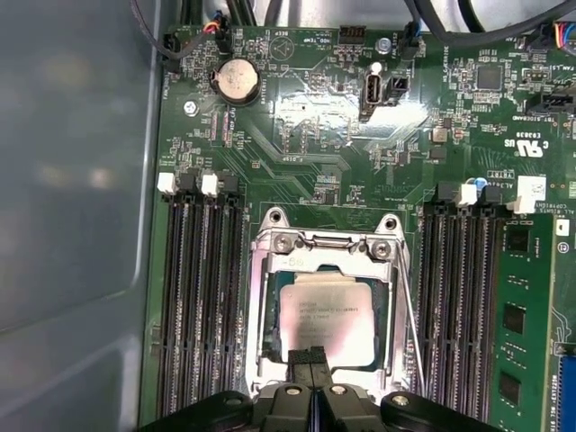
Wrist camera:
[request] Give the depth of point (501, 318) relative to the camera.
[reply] 16 cm
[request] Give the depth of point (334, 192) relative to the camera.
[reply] 18 cm
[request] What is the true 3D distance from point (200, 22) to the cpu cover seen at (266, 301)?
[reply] 16 cm
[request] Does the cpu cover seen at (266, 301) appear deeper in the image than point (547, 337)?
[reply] yes
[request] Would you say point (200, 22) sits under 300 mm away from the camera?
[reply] yes
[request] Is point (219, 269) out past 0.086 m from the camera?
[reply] yes
